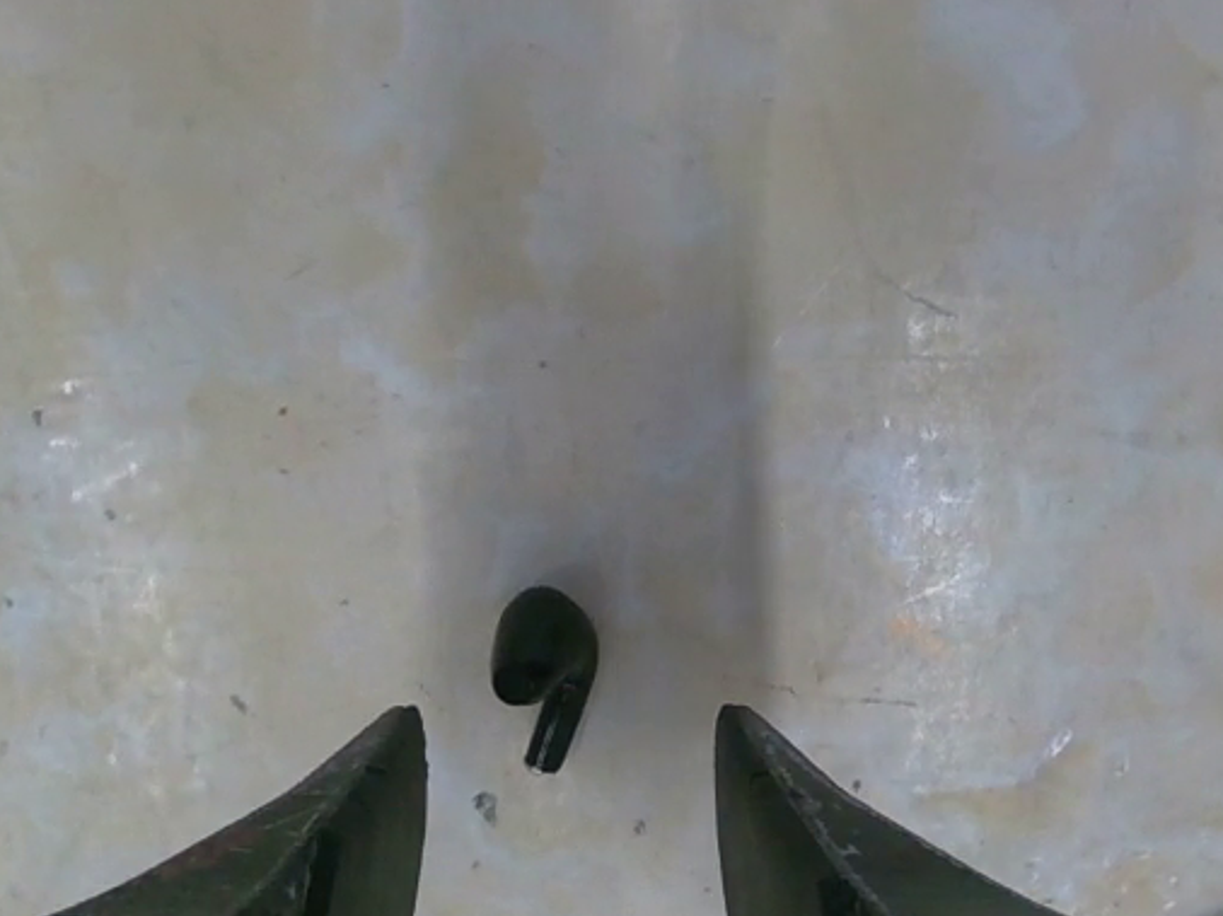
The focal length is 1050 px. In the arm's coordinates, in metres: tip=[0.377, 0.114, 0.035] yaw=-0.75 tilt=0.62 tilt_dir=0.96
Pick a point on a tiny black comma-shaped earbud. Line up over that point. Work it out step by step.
Tiny black comma-shaped earbud: pixel (545, 658)
Going straight down, the gripper lands at: (579, 692)
Gap right in the image ~ -0.005 m
Gap up in the image ~ 0.007 m
Image right, in the arm's axes = (cos(yaw), sin(yaw)) = (cos(-0.75), sin(-0.75)) = (0.732, -0.682)
Image up, in the arm's axes = (-sin(yaw), cos(yaw)) = (0.682, 0.732)
Move = gap right * image right + gap up * image up = -0.005 * (0.732, -0.682) + 0.007 * (0.682, 0.732) = (0.001, 0.009) m
Target = tip + move = (0.377, 0.114) + (0.001, 0.009) = (0.378, 0.123) m
Distance to move = sqrt(0.001**2 + 0.009**2) = 0.009 m
Lined up to begin with (within 0.02 m)? 0.009 < 0.02, so yes
